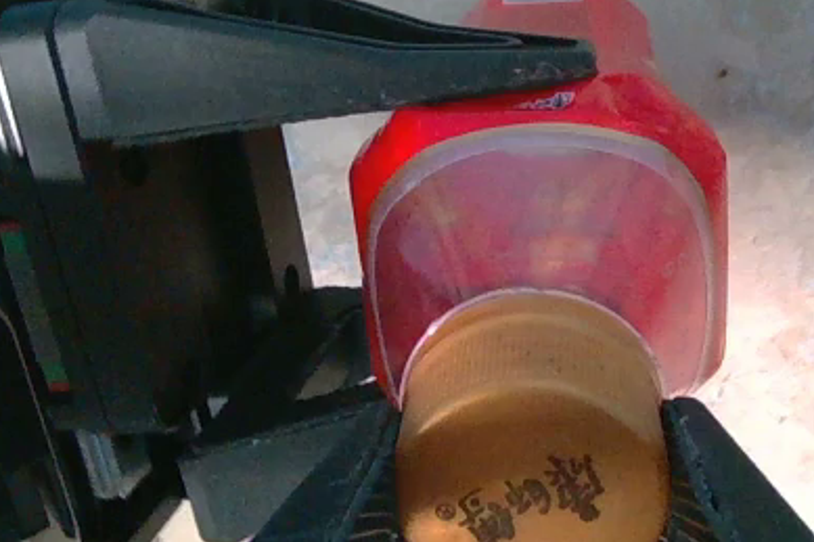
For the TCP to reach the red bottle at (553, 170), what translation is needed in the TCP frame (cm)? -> That's 0.3 centimetres right, 1.9 centimetres up and 3.3 centimetres forward.
